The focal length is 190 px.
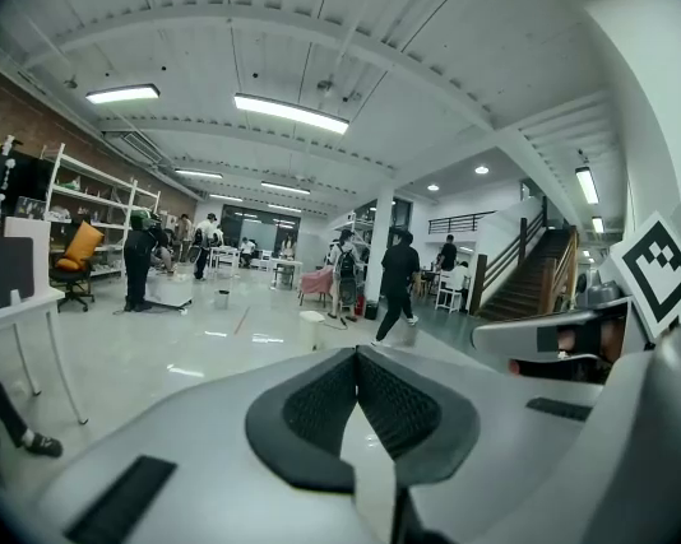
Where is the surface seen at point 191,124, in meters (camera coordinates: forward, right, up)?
(2.115, -2.402, 2.256)

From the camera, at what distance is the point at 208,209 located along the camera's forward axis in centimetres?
456.0

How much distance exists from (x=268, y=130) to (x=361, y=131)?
146.6cm

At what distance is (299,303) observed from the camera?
3.956 meters

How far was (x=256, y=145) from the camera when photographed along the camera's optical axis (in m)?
3.034

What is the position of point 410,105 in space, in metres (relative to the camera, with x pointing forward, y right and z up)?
(1.577, 0.743, 1.821)

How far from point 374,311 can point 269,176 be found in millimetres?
4023

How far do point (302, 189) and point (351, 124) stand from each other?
250.4 centimetres

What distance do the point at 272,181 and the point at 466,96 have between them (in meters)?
4.365

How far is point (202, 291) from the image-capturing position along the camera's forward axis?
3.466 m

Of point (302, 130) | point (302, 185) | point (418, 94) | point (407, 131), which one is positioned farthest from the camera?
point (302, 185)

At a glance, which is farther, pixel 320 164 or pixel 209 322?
pixel 320 164

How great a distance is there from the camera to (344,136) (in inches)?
96.76

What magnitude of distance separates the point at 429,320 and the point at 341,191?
12.428 ft

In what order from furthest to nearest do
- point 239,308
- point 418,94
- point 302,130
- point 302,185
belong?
point 302,185 > point 239,308 > point 302,130 > point 418,94

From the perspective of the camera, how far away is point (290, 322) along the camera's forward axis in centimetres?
289.2

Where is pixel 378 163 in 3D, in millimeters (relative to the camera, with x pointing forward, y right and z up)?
(3140, 673, 1976)

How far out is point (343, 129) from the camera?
65.91 inches

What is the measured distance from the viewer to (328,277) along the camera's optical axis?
13.168 feet

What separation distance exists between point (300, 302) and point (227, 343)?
81.84 inches

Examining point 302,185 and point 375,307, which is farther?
point 302,185

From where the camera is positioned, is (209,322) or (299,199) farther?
(299,199)

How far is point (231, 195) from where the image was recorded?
4407 mm
